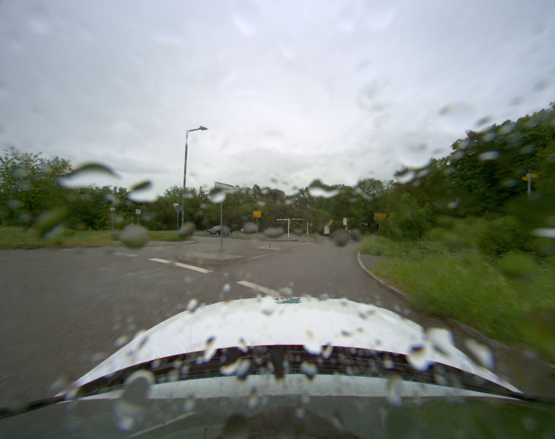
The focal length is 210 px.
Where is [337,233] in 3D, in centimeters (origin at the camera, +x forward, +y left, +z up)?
(4482, -1209, -315)

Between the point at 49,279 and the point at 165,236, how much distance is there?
10.8 m

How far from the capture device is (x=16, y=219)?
28742 millimetres

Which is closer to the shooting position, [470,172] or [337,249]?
[337,249]

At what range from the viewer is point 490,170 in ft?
86.0

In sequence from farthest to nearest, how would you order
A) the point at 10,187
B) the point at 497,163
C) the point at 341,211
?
the point at 341,211 → the point at 497,163 → the point at 10,187

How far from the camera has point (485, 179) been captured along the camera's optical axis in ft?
87.7

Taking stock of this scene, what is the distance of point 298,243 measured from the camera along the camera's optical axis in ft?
59.4

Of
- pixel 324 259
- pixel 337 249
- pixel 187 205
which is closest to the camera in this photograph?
pixel 324 259

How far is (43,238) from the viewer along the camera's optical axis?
396 inches

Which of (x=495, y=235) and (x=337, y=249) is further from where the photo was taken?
(x=337, y=249)

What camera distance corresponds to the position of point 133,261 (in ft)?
22.9

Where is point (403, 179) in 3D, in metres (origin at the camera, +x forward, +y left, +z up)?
(16.37, -9.59, 2.99)

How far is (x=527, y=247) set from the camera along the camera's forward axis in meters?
5.87

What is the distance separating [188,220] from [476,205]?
1876 inches

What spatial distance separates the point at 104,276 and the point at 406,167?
19614 millimetres

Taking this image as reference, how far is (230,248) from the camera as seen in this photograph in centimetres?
1162

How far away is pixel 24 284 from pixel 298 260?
7272 millimetres

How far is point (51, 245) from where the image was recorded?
394 inches

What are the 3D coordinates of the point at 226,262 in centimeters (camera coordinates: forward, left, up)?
(705, 187, -148)

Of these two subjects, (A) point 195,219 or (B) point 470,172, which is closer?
(B) point 470,172

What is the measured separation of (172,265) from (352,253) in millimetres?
8894

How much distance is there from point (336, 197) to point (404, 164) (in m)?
45.6
